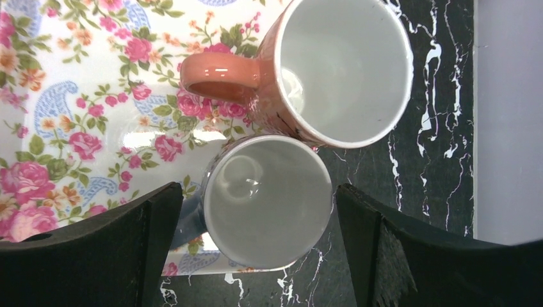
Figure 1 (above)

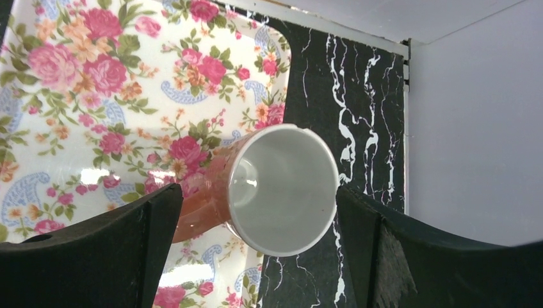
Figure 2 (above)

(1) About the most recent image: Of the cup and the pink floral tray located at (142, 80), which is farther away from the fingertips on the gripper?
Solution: The pink floral tray.
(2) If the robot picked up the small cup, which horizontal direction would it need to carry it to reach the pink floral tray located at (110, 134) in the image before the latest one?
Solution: Left.
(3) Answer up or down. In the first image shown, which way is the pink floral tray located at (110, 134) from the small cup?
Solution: Down.
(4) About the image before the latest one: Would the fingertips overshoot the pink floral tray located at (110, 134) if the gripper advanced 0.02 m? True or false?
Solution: False.
